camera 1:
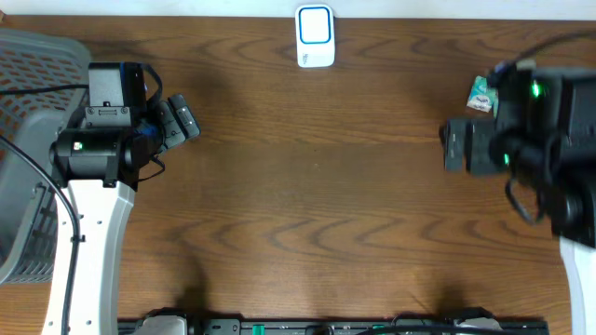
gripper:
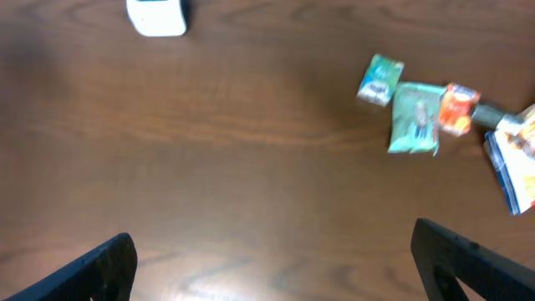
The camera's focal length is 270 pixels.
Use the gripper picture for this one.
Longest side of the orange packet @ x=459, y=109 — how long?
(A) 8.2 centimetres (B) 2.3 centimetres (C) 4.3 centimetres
(A) 8.2 centimetres

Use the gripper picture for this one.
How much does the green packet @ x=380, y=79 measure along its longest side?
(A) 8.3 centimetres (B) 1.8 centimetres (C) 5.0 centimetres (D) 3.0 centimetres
(A) 8.3 centimetres

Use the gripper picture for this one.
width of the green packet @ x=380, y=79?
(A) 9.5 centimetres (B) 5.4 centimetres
(B) 5.4 centimetres

